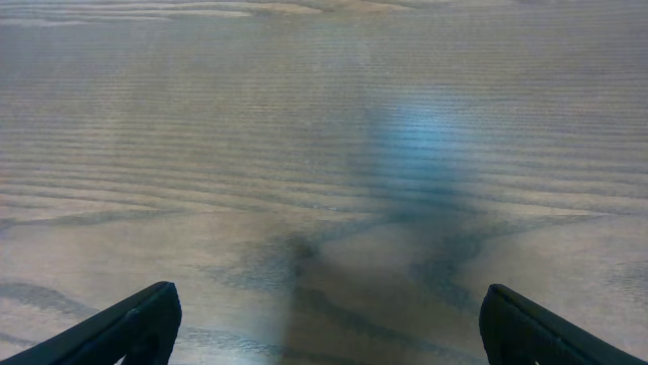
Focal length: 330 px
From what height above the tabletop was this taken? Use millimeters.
187 millimeters.
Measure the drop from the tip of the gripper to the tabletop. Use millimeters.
87 millimeters.
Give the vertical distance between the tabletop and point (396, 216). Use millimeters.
0 millimeters.
